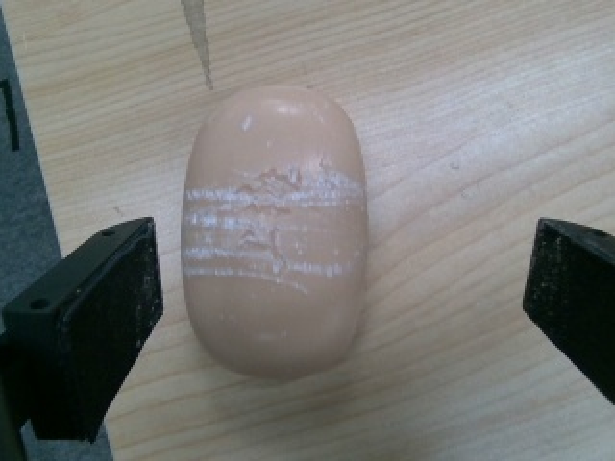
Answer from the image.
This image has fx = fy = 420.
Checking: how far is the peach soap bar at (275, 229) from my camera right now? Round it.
Close to 12 cm.

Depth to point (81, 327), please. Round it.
Roughly 7 cm from the viewpoint.

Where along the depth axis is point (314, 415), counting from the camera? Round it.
About 14 cm from the camera.

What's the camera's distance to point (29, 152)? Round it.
87 cm from the camera.

